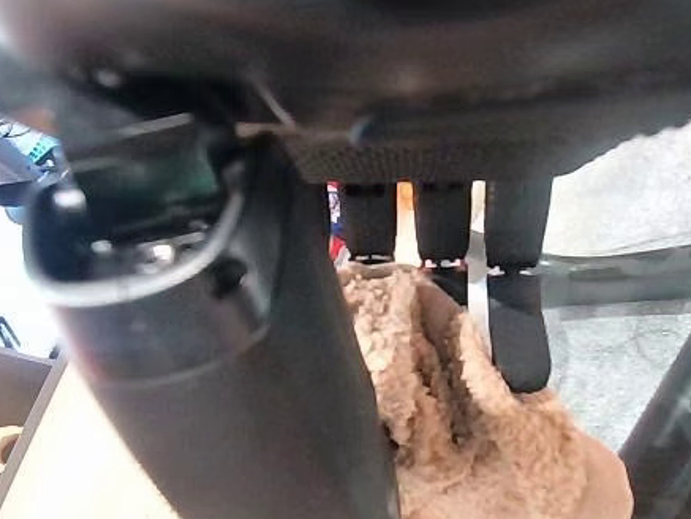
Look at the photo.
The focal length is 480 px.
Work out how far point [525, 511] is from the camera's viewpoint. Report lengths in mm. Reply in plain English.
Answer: Estimated at 98 millimeters.
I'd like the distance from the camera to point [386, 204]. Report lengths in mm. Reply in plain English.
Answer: Estimated at 130 millimeters.
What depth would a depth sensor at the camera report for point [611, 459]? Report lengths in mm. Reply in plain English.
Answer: Looks like 110 millimeters.
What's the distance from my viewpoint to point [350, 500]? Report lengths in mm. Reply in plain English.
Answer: 73 millimeters.
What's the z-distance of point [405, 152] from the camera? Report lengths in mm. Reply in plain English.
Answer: 74 millimeters or so.
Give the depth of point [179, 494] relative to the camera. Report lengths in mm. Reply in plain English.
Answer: 67 millimeters from the camera.
